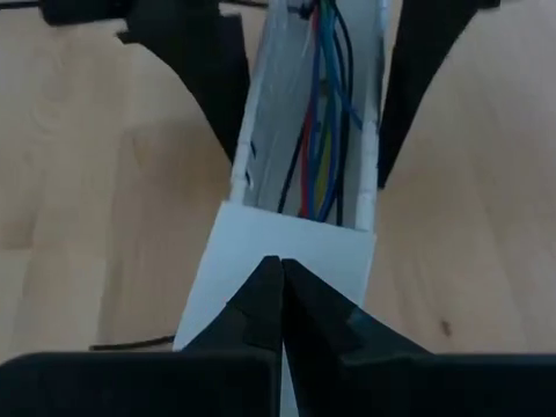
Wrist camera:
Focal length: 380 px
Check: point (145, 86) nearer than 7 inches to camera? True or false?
false
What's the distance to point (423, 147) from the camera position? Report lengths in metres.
0.216 metres
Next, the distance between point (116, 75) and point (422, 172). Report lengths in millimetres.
223 millimetres
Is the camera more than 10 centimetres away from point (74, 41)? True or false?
true
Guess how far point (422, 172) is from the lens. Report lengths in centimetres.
20.9 centimetres
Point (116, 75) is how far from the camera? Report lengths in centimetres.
27.3 centimetres
